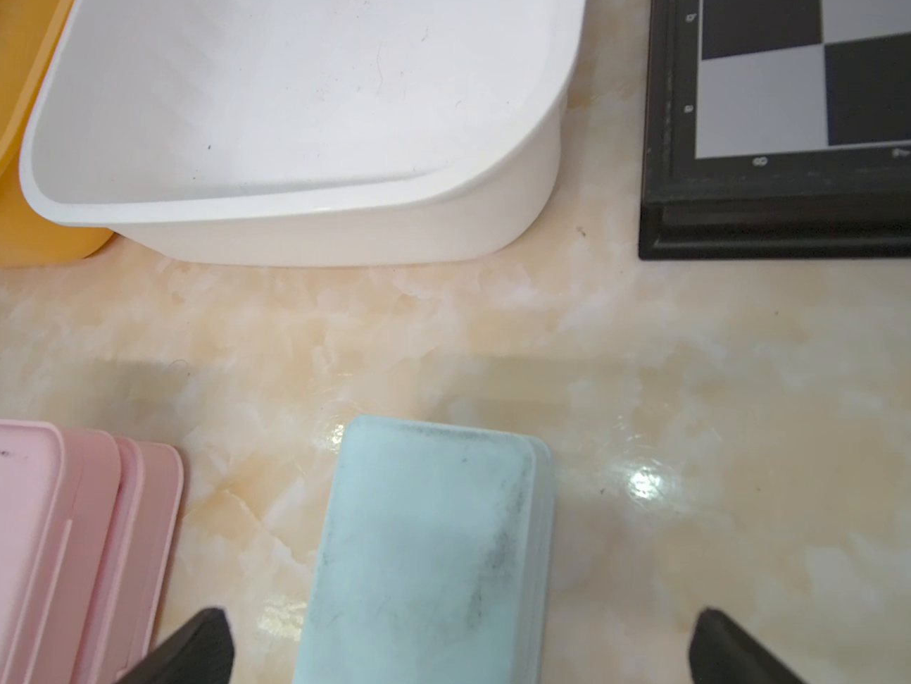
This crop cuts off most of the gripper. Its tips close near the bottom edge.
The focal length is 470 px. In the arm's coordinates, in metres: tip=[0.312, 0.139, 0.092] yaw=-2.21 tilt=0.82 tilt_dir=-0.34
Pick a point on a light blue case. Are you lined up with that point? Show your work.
Light blue case: pixel (424, 554)
Going straight down, the gripper lands at: (500, 622)
Error right in the picture ≈ -0.023 m
Error up in the picture ≈ 0.015 m
Picture right, in the arm's axes = (cos(yaw), sin(yaw)) = (cos(-2.21), sin(-2.21)) = (-0.597, -0.803)
Picture up, in the arm's axes = (-sin(yaw), cos(yaw)) = (0.803, -0.597)
Move = error right · picture right + error up · picture up = -0.023 · (-0.597, -0.803) + 0.015 · (0.803, -0.597) = (0.026, 0.010) m
Target = tip + move = (0.312, 0.139) + (0.026, 0.010) = (0.338, 0.149) m
Distance to move = √(0.026² + 0.010²) = 0.028 m
Lined up (within 0.02 m)? 0.028 ≥ 0.02, so no
